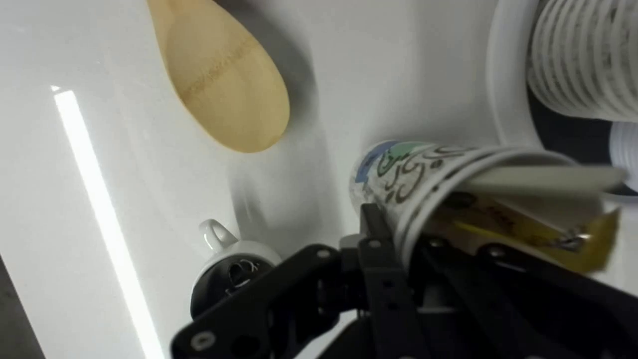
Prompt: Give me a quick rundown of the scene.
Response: A black gripper is at a printed paper cup lying on its side on a glossy white surface, with some packets or slips inside the cup. A wooden spoon and a small white mug lie nearby. Stacked white ribbed items sit in a container at the right edge.

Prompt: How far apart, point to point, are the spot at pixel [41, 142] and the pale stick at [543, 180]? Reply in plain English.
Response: The 3D distance between the spot at pixel [41, 142] and the pale stick at [543, 180] comes to 293mm.

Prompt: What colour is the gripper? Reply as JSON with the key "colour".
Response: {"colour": "black"}

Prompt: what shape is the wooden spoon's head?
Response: Oval, rounded at the end

